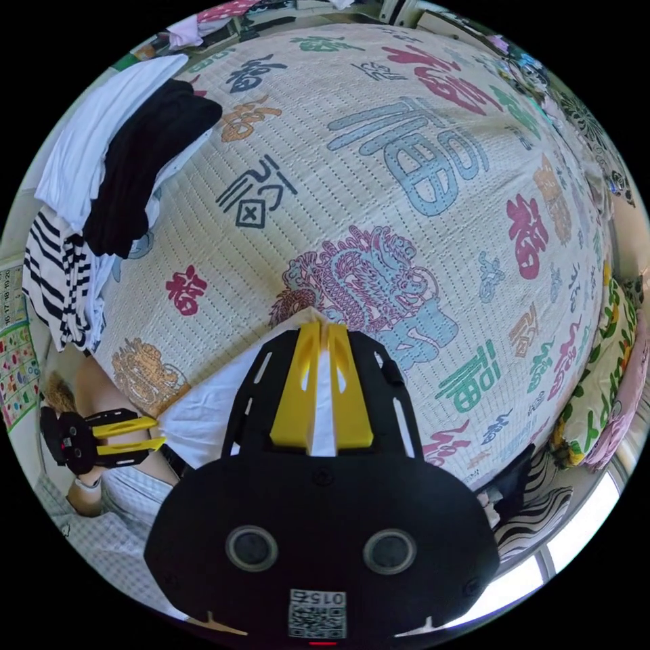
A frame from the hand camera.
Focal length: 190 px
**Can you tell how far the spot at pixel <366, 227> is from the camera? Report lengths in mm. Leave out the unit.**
147

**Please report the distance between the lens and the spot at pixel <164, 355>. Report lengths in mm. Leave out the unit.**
176

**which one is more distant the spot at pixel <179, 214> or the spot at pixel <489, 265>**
spot at pixel <489, 265>

